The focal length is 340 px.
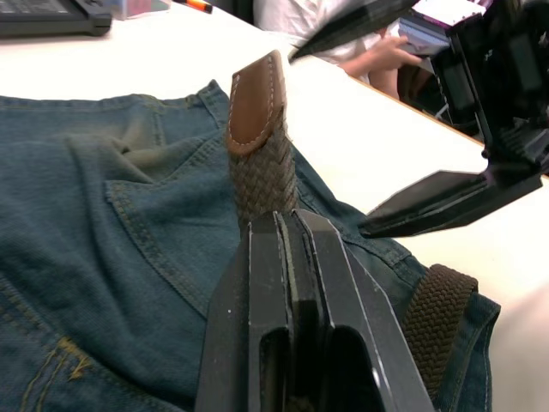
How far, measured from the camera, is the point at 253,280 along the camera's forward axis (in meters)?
0.062

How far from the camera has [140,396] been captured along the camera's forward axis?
0.159 m

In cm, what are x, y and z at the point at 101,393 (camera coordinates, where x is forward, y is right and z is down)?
(15.2, -7.9, 8.6)

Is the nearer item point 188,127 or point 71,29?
point 188,127

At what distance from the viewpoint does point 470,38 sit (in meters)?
0.146

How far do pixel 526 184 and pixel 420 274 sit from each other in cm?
14.7

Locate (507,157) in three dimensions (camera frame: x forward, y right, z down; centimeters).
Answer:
(14.4, 10.1, -2.1)

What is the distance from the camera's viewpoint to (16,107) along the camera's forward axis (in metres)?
0.280

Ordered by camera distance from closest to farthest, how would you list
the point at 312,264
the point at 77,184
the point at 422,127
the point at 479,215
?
the point at 312,264 → the point at 479,215 → the point at 77,184 → the point at 422,127

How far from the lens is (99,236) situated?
0.192 metres

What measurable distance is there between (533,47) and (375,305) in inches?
5.62

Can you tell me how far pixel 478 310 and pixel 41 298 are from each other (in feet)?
0.902

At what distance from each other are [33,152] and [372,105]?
434mm

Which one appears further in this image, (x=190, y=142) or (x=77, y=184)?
(x=190, y=142)

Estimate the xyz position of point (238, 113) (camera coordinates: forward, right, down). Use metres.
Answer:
(0.120, -0.012, -0.032)

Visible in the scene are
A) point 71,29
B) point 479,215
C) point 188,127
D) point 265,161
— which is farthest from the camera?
point 71,29

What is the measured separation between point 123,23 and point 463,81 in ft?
1.595

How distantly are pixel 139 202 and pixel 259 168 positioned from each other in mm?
135

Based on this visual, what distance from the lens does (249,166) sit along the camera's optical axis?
11.1 cm

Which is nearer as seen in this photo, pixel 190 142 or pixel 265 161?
pixel 265 161

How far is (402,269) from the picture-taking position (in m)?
0.268

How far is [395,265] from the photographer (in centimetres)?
26.9

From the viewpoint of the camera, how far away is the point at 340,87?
0.519m
